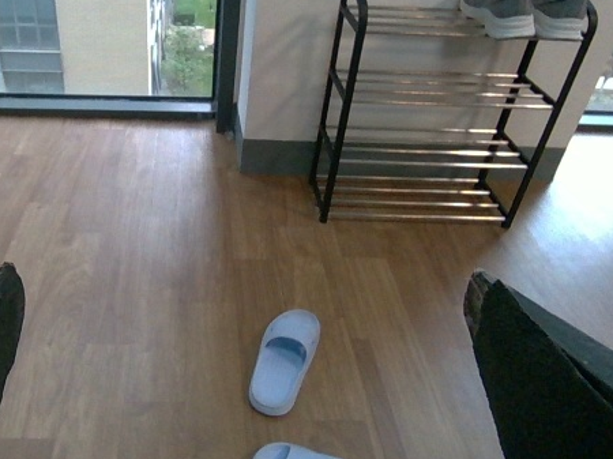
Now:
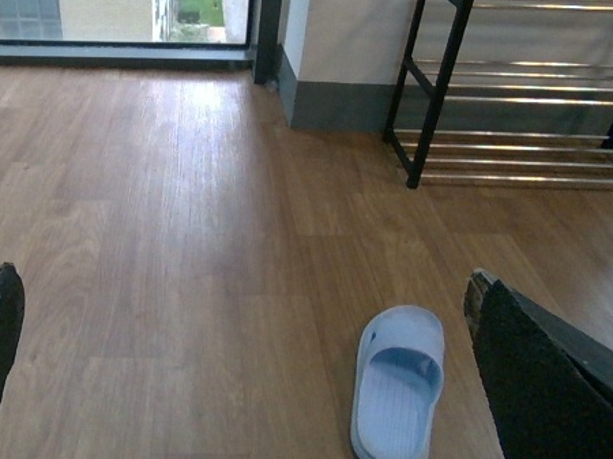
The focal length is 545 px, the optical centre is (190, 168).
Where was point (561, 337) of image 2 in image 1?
on the gripper
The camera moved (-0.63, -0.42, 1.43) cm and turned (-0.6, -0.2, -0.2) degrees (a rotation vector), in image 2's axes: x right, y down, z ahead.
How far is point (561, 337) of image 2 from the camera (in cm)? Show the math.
Same point in image 1: it moves with the camera, so can't triangulate
Depth by eye: about 7.8 cm
